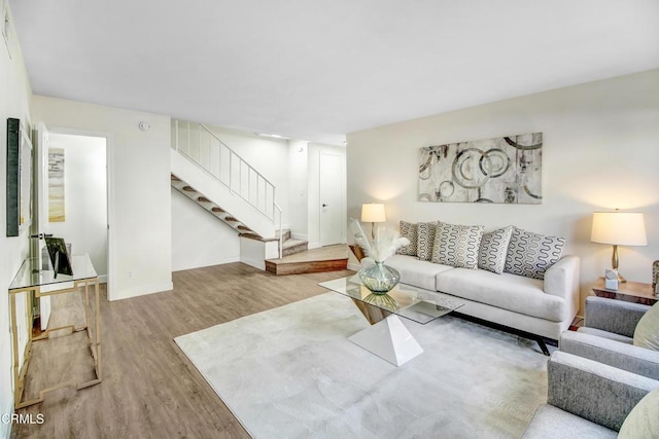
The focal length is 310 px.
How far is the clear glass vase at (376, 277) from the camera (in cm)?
274.2
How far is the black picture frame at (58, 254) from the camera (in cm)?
235.2
